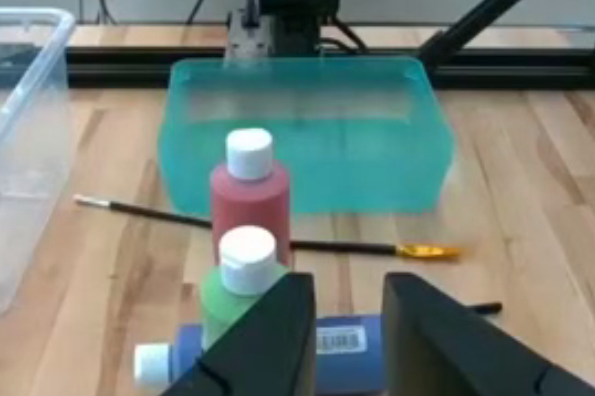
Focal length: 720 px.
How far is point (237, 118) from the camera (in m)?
0.767
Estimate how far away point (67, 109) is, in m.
0.659
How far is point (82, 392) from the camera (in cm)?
47.1
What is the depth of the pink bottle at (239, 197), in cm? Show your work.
Real span ≈ 4.6 cm
Edges: (210, 198), (288, 196)
Span in pixels = sqrt((288 - 210)^2 + (198 - 196)^2) = 78 px
Distance from the camera = focal length * real span / span in pixels = 720 * 4.6 / 78 = 42.5 cm
